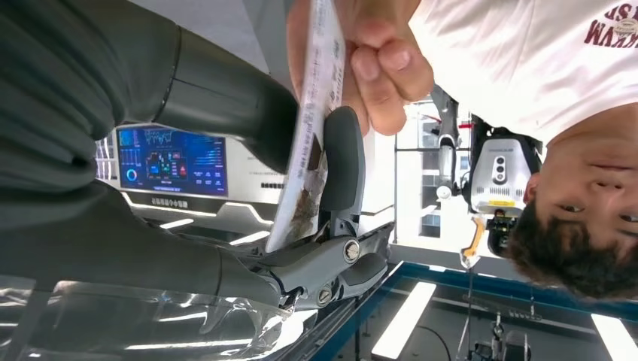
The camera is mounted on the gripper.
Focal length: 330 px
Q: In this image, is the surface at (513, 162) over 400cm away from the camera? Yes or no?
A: no
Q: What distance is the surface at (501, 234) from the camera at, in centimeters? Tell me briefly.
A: The camera is separated from the surface at (501, 234) by 173.2cm.
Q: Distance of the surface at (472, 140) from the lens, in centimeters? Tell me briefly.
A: In camera coordinates, the surface at (472, 140) has a depth of 179.6cm.
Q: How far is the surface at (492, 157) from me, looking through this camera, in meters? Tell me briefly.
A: The surface at (492, 157) sits 1.632m from the camera.
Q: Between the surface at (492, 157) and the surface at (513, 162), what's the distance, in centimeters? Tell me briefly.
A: Going straight from the surface at (492, 157) to the surface at (513, 162) covers 9.7cm.
